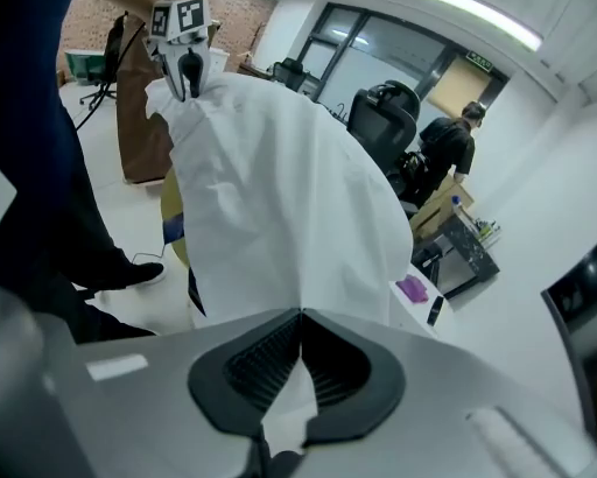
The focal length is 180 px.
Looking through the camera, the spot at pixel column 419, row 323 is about 26.6 inches away.
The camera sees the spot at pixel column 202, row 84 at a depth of 10.0 inches.
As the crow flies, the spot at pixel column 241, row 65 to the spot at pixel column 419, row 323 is 153.6 inches.
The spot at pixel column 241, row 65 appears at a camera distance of 82.0 inches.
